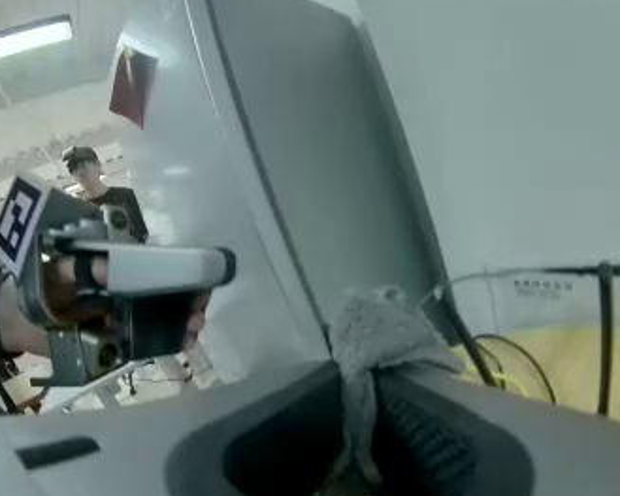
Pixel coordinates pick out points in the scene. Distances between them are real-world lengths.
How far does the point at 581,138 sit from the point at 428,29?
1.012ft

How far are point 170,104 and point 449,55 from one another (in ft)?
1.59

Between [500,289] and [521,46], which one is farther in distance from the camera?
[500,289]

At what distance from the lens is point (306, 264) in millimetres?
486

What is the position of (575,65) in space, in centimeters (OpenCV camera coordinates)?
(35.0, -24.4, 23.3)

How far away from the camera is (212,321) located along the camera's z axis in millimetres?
734

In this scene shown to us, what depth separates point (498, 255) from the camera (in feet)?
1.49

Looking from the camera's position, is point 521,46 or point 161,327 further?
point 521,46

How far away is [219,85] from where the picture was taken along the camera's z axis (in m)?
0.38

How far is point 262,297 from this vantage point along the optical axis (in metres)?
0.48

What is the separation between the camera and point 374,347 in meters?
0.09

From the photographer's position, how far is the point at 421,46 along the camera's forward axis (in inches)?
15.65

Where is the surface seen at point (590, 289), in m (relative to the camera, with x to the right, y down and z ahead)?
(0.435, 0.079, 0.319)

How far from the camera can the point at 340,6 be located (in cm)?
69.8

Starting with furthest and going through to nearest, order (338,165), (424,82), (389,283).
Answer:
(389,283)
(338,165)
(424,82)

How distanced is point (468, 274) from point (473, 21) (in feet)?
1.54

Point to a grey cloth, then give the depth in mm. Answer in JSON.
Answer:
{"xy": [374, 329], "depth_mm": 98}

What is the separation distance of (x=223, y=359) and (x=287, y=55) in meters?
0.80
